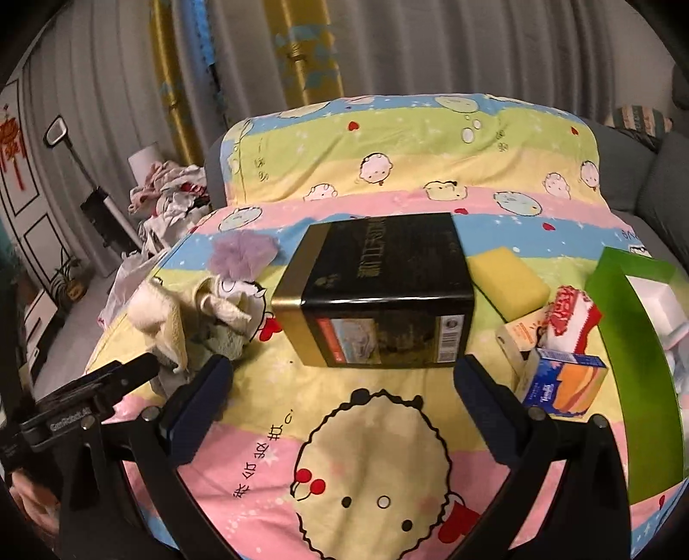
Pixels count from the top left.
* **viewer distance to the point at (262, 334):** 29 cm
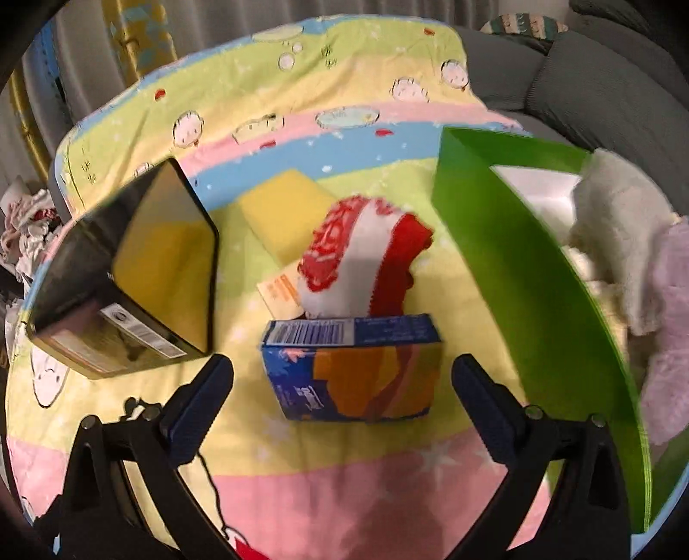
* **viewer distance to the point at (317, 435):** 12 cm
